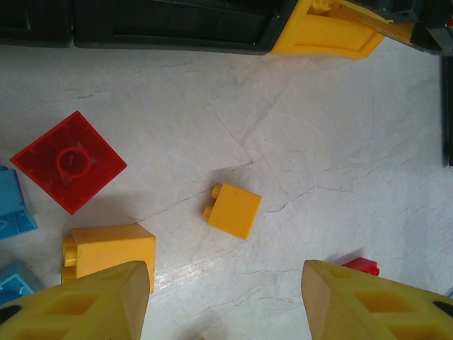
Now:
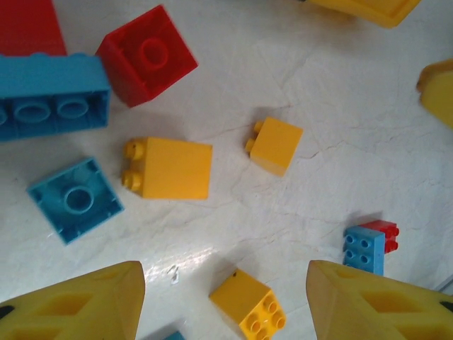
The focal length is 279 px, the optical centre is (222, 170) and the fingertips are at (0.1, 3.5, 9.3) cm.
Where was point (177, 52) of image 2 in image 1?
[101, 157]
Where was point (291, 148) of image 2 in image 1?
[251, 215]
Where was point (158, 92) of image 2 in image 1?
[81, 204]
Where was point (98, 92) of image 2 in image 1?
[12, 213]
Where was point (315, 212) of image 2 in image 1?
[287, 263]
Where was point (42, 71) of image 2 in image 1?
out of view
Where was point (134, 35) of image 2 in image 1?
[47, 149]
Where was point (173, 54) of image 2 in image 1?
[97, 160]
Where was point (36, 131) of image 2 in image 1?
out of view
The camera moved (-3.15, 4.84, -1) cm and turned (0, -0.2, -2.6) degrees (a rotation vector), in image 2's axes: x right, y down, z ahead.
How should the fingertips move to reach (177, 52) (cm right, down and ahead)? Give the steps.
In image 1: (101, 157)
Lens distortion: small
Without the rotation = (101, 157) rotated by (0, 0.2, 2.6) degrees = (103, 152)
Parallax in y = 152 - 52 = 100 px
Pixels from centre = 152 - 170 = -18 px
Depth = (focal length · move down - pixels from centre · move ahead) / parallax = (279 · 4.84 - (-18) · (-1)) / 100 = (1350.36 - 18) / 100 = 1332.36 / 100 = 13.3 cm
Right of the camera = (x - centre x) · depth / focal length = (177 - 222) · 13.3 / 279 = -2.1 cm
Down from the camera = (y - centre y) · depth / focal length = (52 - 170) · 13.3 / 279 = -5.6 cm
Offset = (right, down, depth) - fingertips = (-2.1, -5.6, 13.3) - (0.1, 3.5, 9.3) = (-2.2, -9.1, 4.0) cm
Would closing now pinch that exact spot? no
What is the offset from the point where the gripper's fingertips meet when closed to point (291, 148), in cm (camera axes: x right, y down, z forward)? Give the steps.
In image 1: (251, 215)
Lens distortion: small
Without the rotation = (251, 215) rotated by (0, 0.2, 2.6) degrees = (250, 216)
Parallax in y = 216 - 148 = 68 px
Pixels from centre = 216 - 170 = 46 px
Depth = (focal length · move down - pixels from centre · move ahead) / parallax = (279 · 4.84 - 46 · (-1)) / 68 = (1350.36 - (-46)) / 68 = 1396.36 / 68 = 20.5 cm
Right of the camera = (x - centre x) · depth / focal length = (291 - 222) · 20.5 / 279 = 5.1 cm
Down from the camera = (y - centre y) · depth / focal length = (148 - 170) · 20.5 / 279 = -1.6 cm
Offset = (right, down, depth) - fingertips = (5.1, -1.6, 20.5) - (0.1, 3.5, 9.3) = (5.0, -5.1, 11.2) cm
Would closing now pinch that exact spot? no
